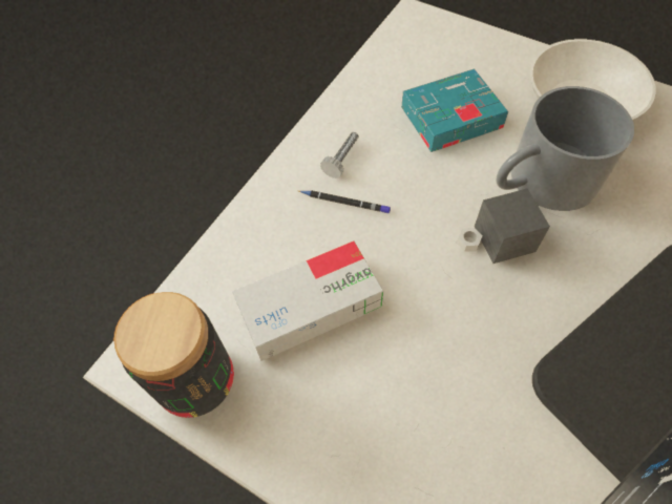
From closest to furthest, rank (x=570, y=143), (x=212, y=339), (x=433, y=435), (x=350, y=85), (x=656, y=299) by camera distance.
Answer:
(x=212, y=339) < (x=433, y=435) < (x=656, y=299) < (x=570, y=143) < (x=350, y=85)

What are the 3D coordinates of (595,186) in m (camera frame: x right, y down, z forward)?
(0.239, -0.060, 0.510)

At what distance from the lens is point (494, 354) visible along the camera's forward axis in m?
0.464

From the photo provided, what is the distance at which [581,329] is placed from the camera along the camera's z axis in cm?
46.3

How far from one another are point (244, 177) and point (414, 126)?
3.590 ft

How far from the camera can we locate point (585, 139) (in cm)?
55.7

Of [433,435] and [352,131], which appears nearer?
[433,435]

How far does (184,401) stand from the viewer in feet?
1.317

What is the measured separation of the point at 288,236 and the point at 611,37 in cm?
184.7

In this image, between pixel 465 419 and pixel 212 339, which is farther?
pixel 465 419

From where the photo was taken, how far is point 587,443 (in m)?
0.418

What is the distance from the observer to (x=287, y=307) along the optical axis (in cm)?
45.6

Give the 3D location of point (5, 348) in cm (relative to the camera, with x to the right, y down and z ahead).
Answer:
(-81.6, 23.7, 137.0)

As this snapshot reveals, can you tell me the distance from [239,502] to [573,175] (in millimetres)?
1000

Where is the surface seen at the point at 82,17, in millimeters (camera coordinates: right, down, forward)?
(-929, -860, 2032)

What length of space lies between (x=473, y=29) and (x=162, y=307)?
0.516 metres

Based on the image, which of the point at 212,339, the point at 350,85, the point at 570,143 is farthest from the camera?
the point at 350,85

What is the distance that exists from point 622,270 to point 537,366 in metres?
0.134

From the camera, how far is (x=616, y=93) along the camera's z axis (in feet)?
1.987

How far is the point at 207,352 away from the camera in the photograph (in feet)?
1.251

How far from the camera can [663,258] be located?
1.627 ft

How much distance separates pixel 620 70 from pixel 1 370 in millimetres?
1424

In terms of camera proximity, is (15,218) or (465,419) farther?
(15,218)
